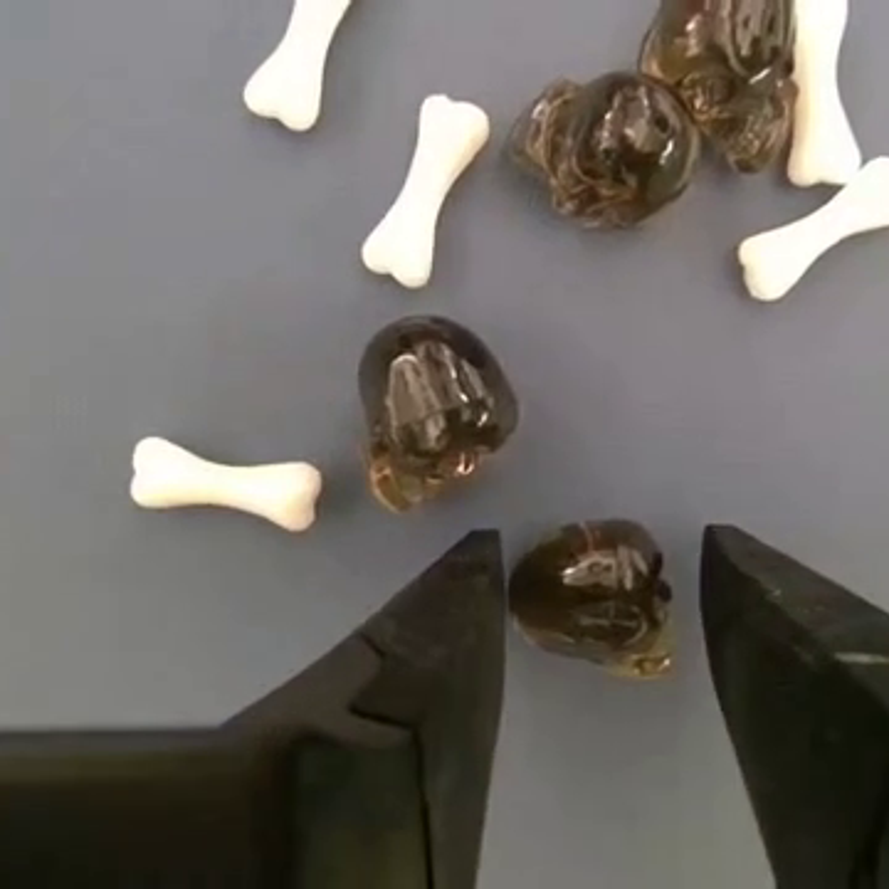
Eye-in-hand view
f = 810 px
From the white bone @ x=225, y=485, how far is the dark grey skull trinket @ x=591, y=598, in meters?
0.050 meters or so.
